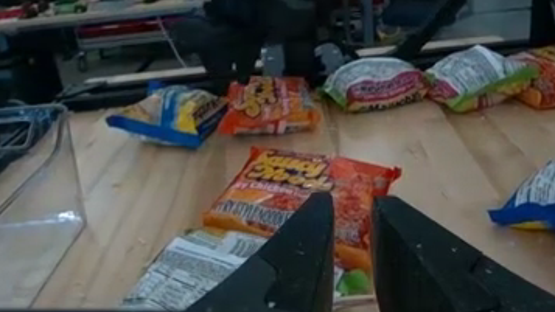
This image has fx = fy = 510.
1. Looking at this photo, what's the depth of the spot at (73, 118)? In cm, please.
76.0 cm
